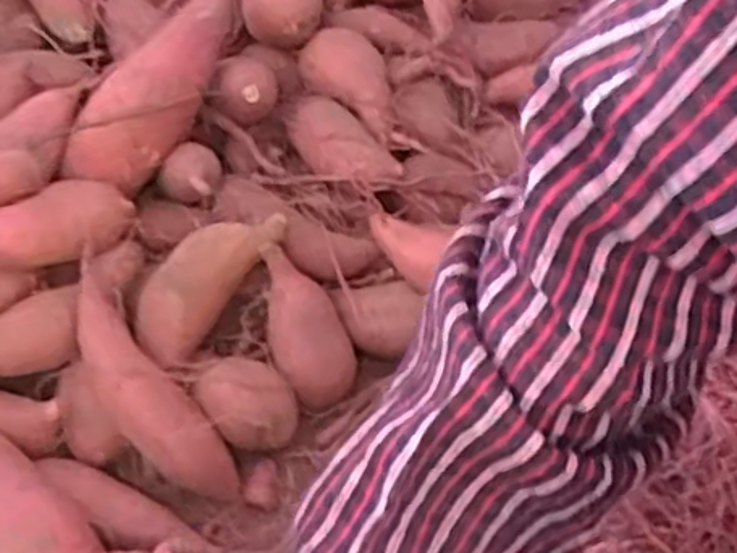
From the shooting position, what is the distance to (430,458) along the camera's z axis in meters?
0.34

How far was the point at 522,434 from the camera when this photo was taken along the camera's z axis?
32.6cm

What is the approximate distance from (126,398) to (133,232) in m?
0.12

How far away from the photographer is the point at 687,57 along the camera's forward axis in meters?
0.24

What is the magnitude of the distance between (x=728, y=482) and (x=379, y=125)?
1.066 ft

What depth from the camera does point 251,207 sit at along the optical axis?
1.967 ft

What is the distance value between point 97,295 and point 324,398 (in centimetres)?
14.6

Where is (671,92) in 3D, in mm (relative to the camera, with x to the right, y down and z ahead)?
(80, -48, 251)

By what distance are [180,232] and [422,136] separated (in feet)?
0.57

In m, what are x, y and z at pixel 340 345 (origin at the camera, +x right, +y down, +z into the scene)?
(-0.017, 0.042, 0.587)

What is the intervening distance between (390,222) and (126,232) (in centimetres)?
16.5

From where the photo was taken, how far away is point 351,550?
1.158 feet

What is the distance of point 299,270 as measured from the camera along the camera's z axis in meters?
0.59

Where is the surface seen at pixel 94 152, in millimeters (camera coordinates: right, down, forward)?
(-169, -76, 599)

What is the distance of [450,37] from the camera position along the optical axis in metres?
0.67

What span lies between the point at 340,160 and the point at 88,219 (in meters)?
0.16

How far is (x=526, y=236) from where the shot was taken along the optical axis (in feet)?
1.00

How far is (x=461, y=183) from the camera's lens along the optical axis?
0.63 metres
